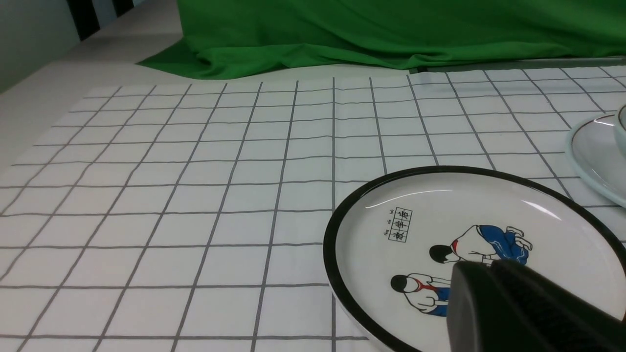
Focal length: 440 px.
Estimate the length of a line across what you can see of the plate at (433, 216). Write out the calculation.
True size ≈ 18.6 cm
Edge pixels: (328, 278), (606, 228)
Size in the image = sqrt((606 - 328)^2 + (278 - 228)^2) = 282 px
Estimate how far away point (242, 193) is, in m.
0.380
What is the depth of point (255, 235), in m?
0.335
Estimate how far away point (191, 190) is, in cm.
38.8
